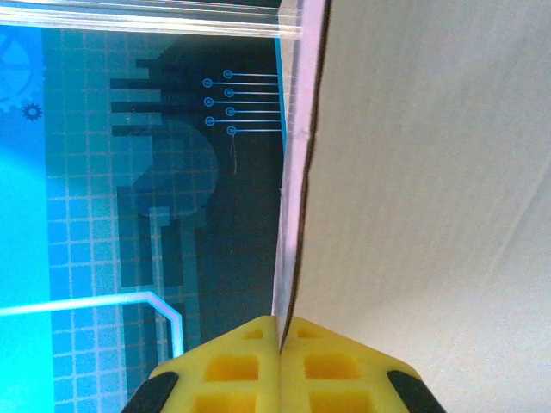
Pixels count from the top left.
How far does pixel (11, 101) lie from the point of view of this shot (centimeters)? The camera is 56.1 centimeters from pixel (11, 101).
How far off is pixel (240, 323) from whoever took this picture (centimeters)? I'd say 61.0 centimeters.
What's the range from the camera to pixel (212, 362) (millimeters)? Maybe 70 millimeters.
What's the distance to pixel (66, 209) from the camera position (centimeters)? The camera is 56.5 centimeters from pixel (66, 209).
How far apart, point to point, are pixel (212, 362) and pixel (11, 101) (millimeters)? Around 689 millimeters, point to point.
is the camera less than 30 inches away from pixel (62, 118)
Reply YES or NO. YES
